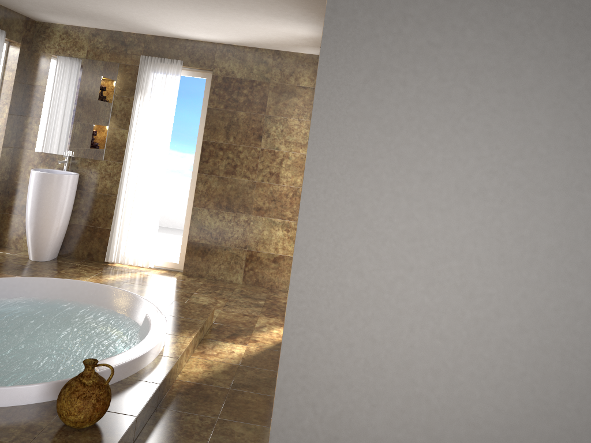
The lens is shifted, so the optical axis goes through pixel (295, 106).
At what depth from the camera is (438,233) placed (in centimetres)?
143

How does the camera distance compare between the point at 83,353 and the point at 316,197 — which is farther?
the point at 83,353

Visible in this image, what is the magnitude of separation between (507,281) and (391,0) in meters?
0.87

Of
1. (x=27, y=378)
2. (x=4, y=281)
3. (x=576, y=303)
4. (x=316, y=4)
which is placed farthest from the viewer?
(x=4, y=281)

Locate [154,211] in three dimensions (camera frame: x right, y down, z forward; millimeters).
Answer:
(-1491, 1105, 5269)

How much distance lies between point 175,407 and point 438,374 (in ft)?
6.23

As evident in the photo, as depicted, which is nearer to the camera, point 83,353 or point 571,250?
point 571,250

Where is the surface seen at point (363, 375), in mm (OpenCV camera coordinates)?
(191, 756, 1404)

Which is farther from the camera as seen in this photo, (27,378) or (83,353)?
(83,353)

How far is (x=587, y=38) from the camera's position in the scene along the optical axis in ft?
4.76

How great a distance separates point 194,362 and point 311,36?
2.76 metres

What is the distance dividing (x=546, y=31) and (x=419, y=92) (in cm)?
41

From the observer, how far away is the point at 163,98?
5.39 metres

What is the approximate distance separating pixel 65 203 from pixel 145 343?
2.59m

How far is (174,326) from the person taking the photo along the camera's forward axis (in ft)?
11.5

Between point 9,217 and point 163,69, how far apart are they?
2310 mm

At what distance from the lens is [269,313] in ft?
14.5

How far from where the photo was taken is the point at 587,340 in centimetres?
138

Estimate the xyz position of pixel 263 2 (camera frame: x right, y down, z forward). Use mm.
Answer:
(-235, -764, 3656)

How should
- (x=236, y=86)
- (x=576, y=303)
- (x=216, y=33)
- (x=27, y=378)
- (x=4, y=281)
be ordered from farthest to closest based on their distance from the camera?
(x=236, y=86)
(x=216, y=33)
(x=4, y=281)
(x=27, y=378)
(x=576, y=303)

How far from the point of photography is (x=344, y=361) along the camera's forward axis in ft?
4.63

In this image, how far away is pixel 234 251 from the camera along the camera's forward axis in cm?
523

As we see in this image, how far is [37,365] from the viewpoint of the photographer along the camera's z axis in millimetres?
2796
